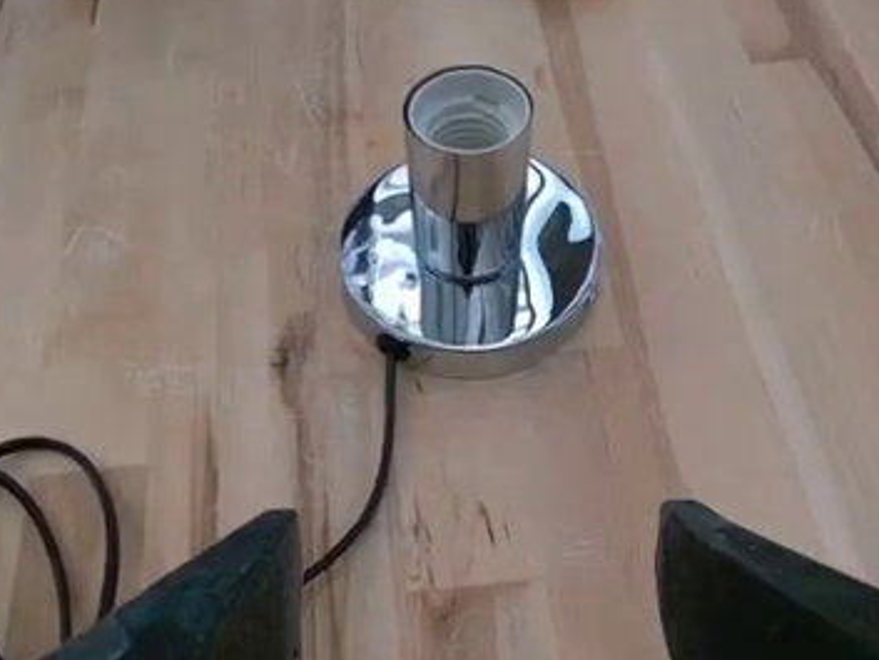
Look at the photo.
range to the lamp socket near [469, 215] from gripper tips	18.3 centimetres
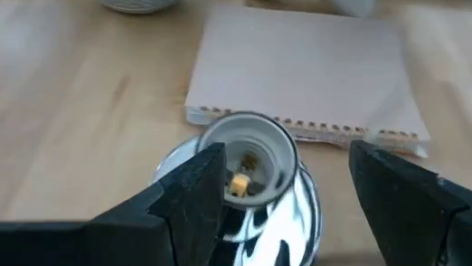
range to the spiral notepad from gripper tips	14.8 centimetres
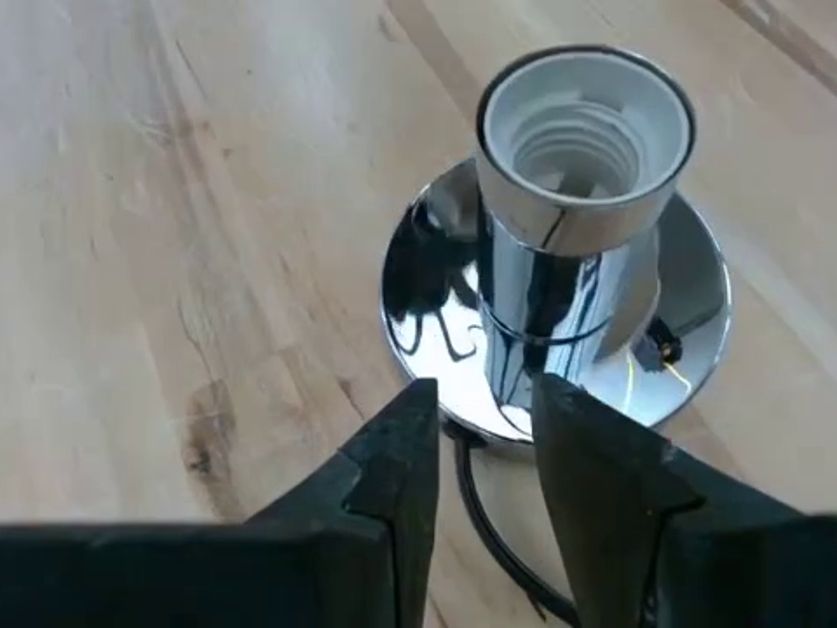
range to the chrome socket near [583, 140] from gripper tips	5.8 centimetres
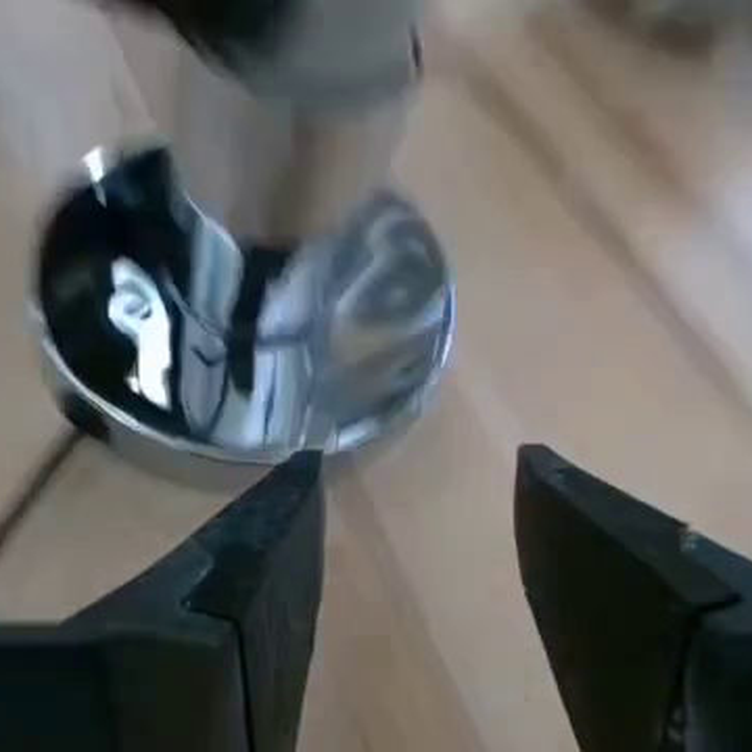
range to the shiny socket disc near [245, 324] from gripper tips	5.7 centimetres
